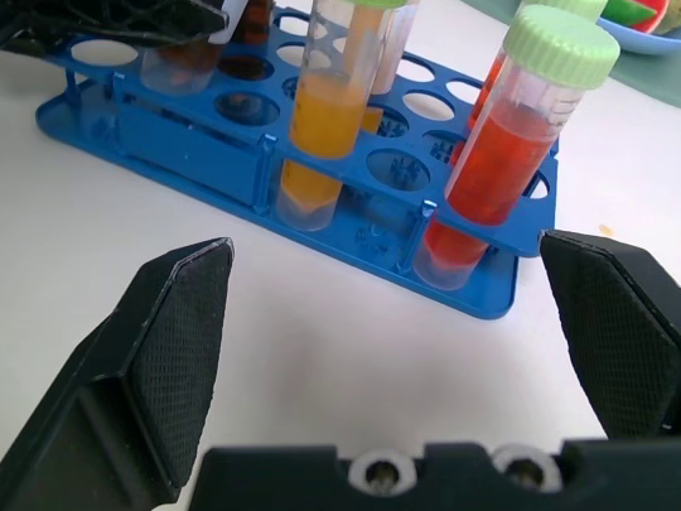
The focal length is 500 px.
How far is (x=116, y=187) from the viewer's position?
8.85 inches

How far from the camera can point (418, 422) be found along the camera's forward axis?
18.2 centimetres

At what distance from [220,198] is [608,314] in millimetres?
181

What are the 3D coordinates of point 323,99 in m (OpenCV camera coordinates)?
(-0.006, -0.058, 0.183)

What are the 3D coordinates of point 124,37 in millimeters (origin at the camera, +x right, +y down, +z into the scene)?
(-75, -76, 171)

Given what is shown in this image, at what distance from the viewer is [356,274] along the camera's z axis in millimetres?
224

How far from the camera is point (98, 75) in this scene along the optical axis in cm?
20.1

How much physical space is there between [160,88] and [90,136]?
55mm

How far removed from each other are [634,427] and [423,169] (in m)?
0.159

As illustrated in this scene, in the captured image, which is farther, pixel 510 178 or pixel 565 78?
pixel 510 178

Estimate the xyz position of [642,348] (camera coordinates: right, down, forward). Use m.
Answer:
(0.042, 0.013, 0.069)

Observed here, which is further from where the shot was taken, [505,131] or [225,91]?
[225,91]

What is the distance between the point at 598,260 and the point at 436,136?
17.0cm

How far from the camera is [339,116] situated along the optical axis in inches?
7.37

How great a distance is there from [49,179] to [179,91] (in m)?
0.071

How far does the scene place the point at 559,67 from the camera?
5.81 inches

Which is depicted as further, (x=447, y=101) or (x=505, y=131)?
(x=447, y=101)

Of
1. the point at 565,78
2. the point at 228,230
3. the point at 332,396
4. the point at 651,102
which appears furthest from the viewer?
the point at 651,102

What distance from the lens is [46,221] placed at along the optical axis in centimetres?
20.3

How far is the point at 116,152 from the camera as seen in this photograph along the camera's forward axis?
231mm

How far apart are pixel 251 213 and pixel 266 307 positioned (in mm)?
48

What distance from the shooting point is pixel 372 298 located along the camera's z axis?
217mm

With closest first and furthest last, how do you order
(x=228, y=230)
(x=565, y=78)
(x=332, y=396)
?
(x=565, y=78)
(x=332, y=396)
(x=228, y=230)
